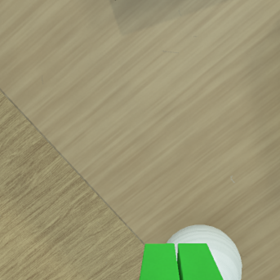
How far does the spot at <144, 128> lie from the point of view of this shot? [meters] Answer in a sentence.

The spot at <144, 128> sits 0.310m from the camera.

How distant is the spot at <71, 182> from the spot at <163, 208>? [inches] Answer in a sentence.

As the crow flies, the spot at <163, 208> to the spot at <71, 182> is 37.5in.

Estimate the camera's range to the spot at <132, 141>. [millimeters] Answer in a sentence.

Looking through the camera, the spot at <132, 141> is about 313mm away.

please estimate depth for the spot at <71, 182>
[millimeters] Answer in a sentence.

The spot at <71, 182> is at a depth of 1252mm.

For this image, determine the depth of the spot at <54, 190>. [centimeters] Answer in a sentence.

In camera coordinates, the spot at <54, 190> has a depth of 126.0cm.

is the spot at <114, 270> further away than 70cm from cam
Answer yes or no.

yes

